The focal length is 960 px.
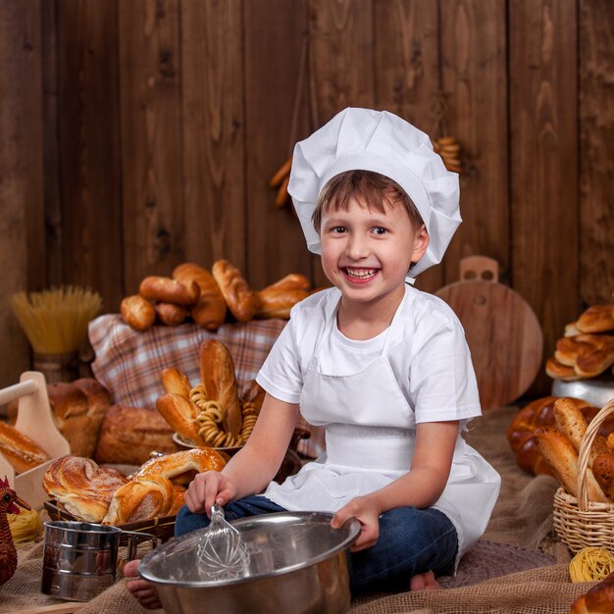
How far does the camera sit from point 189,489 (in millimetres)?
1603

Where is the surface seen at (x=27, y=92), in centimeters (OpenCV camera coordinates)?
(-101, -78, 350)

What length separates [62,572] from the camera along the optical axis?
5.47ft

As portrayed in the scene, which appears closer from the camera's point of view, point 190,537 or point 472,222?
point 190,537

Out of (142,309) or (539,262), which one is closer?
(142,309)

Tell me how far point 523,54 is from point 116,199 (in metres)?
1.63

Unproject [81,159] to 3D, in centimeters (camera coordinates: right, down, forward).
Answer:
(-88, -58, 379)

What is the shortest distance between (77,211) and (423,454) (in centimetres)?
253

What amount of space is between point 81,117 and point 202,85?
0.50 m

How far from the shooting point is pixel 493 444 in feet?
9.57

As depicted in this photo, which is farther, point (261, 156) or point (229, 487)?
point (261, 156)

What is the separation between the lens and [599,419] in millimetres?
1758

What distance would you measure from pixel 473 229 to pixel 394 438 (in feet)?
6.49

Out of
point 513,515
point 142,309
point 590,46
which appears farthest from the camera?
point 590,46

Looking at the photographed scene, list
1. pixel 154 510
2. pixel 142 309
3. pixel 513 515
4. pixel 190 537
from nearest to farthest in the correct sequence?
pixel 190 537 < pixel 154 510 < pixel 513 515 < pixel 142 309

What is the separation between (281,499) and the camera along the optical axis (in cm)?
171

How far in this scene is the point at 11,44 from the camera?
338 centimetres

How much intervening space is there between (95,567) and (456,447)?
2.24ft

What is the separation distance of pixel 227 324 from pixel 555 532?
4.27 feet

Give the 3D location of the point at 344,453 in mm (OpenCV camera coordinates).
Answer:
(69, 267, 1759)

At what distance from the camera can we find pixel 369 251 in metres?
1.61

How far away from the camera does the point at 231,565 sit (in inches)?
57.2

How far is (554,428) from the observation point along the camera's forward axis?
6.30 ft
